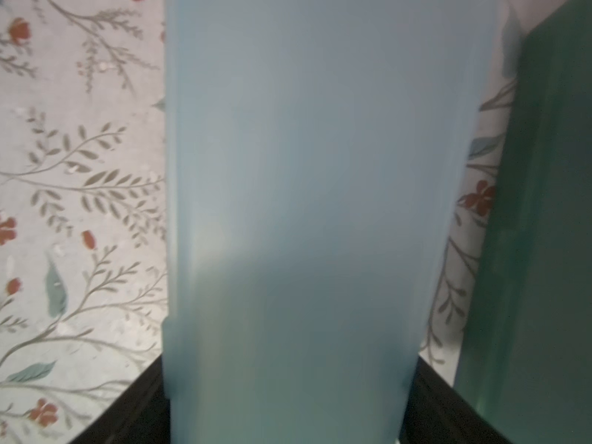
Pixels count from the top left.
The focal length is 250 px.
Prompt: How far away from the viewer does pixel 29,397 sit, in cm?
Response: 13.2 centimetres from the camera.

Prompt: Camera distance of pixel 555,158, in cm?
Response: About 10.5 centimetres.

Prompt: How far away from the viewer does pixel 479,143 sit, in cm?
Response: It's about 11.9 centimetres away.

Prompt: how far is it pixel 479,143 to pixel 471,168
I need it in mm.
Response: Just about 11 millimetres.

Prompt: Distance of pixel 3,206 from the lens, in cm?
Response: I'd say 12.4 centimetres.

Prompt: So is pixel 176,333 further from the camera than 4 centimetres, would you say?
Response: yes

